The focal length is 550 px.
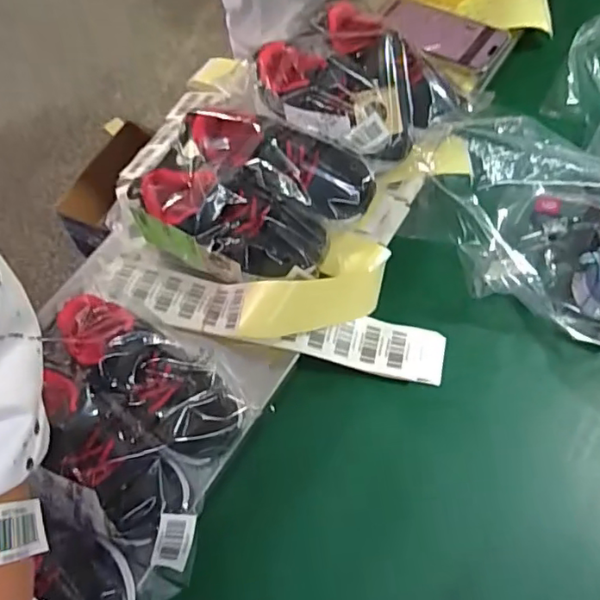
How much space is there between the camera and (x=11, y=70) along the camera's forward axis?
1722 mm

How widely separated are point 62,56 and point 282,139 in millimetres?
1545

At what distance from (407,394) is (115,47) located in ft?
5.35

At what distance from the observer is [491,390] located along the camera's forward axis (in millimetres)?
491

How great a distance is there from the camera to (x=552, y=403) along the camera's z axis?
1.577ft

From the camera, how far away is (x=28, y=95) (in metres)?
1.68

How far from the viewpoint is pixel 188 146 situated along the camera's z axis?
1.760ft

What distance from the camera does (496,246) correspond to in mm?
511

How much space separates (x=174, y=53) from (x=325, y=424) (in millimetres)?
1472

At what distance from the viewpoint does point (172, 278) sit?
21.23 inches

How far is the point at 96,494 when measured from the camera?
1.303 ft

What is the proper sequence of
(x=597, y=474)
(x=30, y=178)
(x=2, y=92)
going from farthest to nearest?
(x=2, y=92) → (x=30, y=178) → (x=597, y=474)

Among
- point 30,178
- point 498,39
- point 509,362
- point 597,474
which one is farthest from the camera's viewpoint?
point 30,178

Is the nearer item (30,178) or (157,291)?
(157,291)

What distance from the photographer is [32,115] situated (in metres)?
1.62

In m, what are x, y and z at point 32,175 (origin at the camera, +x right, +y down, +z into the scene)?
(-0.679, -0.308, 1.465)

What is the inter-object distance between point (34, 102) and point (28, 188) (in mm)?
365

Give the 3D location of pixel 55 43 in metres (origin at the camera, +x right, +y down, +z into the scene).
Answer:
(-0.739, -0.770, 1.784)

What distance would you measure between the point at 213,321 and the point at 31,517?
26.9 centimetres

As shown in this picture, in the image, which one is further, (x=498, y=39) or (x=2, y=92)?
(x=2, y=92)

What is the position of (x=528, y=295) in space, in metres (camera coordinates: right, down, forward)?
(0.212, -0.002, 0.497)

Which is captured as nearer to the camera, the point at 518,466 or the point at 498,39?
the point at 518,466

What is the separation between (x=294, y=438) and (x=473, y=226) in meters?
0.25
